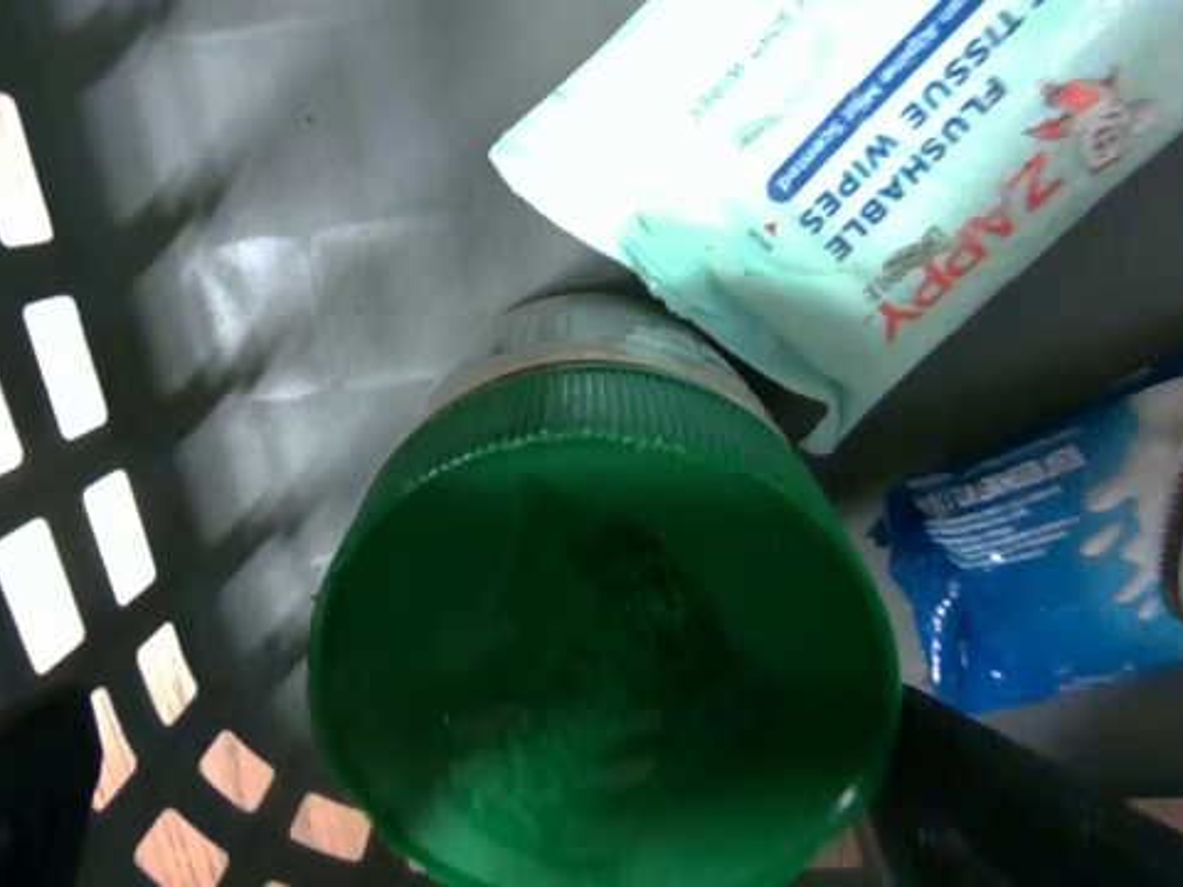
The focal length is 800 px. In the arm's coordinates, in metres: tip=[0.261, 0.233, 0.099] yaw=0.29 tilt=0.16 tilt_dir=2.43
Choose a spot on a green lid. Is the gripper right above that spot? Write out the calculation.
Green lid: pixel (607, 686)
Where the gripper would land: (466, 727)
Gap right in the image ≈ 0.016 m
Gap up in the image ≈ 0.009 m
Image right, in the arm's axes = (cos(yaw), sin(yaw)) = (cos(0.29), sin(0.29)) = (0.958, 0.286)
Image up, in the arm's axes = (-sin(yaw), cos(yaw)) = (-0.286, 0.958)
Move = gap right * image right + gap up * image up = 0.016 * (0.958, 0.286) + 0.009 * (-0.286, 0.958) = (0.013, 0.013) m
New position = tip + move = (0.261, 0.233) + (0.013, 0.013) = (0.274, 0.246) m
Distance to move = sqrt(0.013^2 + 0.013^2) = 0.018 m
Lined up (within 0.02 m)? 0.018 < 0.02, so yes
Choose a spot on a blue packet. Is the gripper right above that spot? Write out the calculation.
Blue packet: pixel (1073, 545)
Where the gripper would land: (466, 727)
Gap right in the image ≈ 0.099 m
Gap up in the image ≈ 0.004 m
Image right, in the arm's axes = (cos(yaw), sin(yaw)) = (cos(0.29), sin(0.29)) = (0.958, 0.286)
Image up, in the arm's axes = (-sin(yaw), cos(yaw)) = (-0.286, 0.958)
Move = gap right * image right + gap up * image up = 0.099 * (0.958, 0.286) + 0.004 * (-0.286, 0.958) = (0.094, 0.032) m
New position = tip + move = (0.261, 0.233) + (0.094, 0.032) = (0.355, 0.265) m
Distance to move = sqrt(0.094^2 + 0.032^2) = 0.099 m
Lined up (within 0.02 m)? 0.099 >= 0.02, so no
